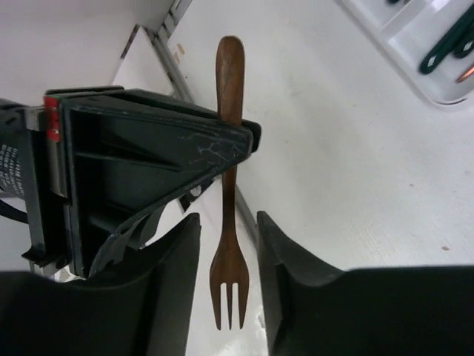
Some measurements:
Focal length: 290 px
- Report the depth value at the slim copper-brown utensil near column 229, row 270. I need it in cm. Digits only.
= 17.0
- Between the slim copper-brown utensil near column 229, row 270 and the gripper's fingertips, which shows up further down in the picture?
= the slim copper-brown utensil near column 229, row 270
